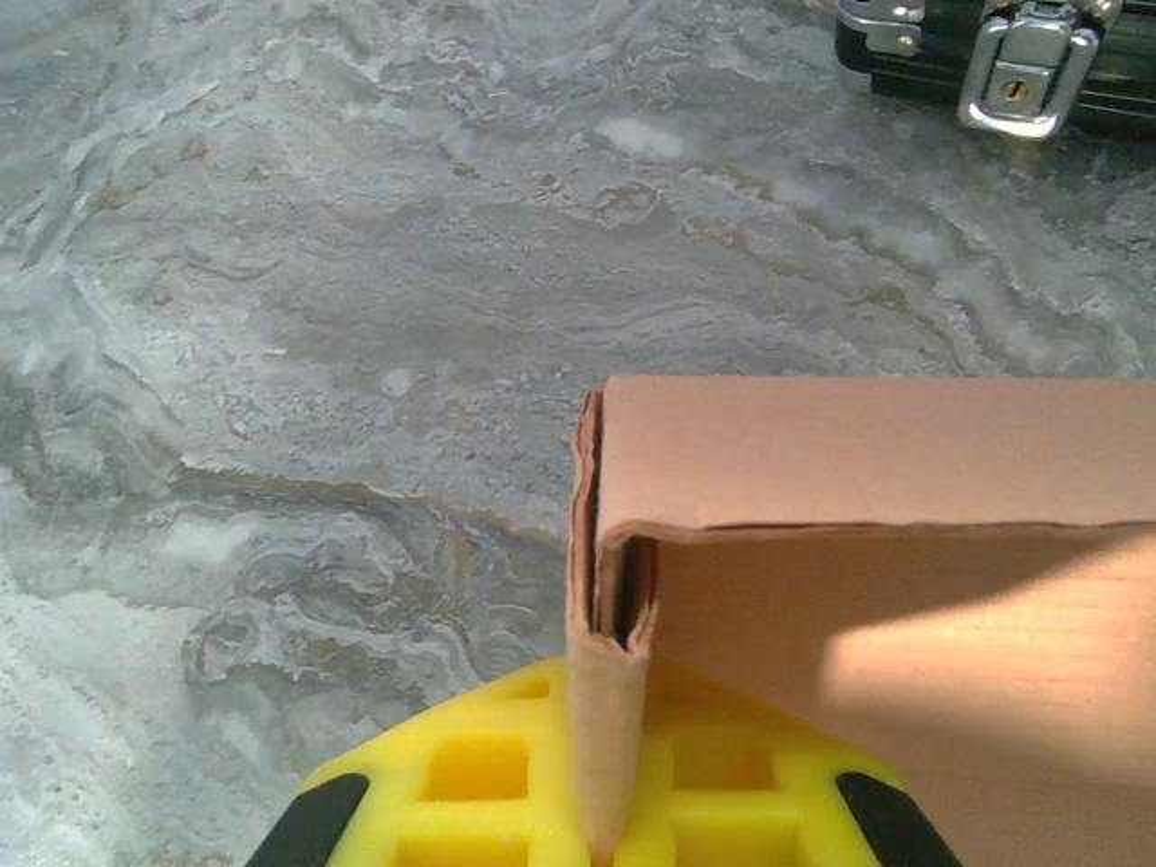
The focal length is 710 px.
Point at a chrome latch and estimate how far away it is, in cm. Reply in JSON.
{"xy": [1037, 46], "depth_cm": 16.1}
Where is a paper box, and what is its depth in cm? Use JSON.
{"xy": [777, 513], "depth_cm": 5.8}
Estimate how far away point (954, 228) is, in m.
0.194
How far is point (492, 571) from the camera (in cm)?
20.0
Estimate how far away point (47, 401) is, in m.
0.278
